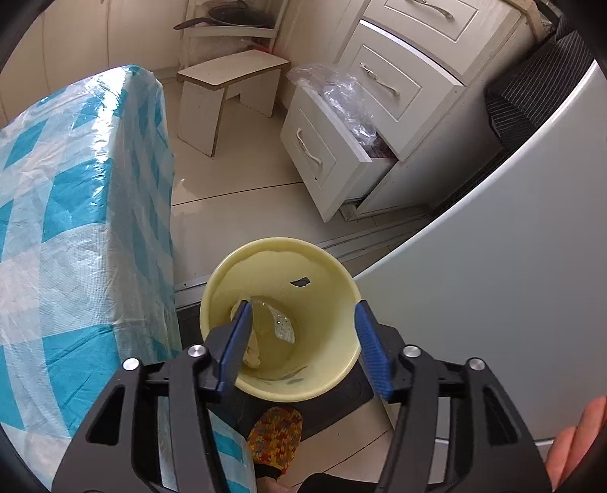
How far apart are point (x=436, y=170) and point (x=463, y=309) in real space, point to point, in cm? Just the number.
44.1
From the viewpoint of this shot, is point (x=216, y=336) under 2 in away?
No.
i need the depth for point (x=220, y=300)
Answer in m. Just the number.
0.308
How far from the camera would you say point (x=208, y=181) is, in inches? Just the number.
24.7
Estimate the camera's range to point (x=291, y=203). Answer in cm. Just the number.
68.7
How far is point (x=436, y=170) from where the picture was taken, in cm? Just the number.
53.6
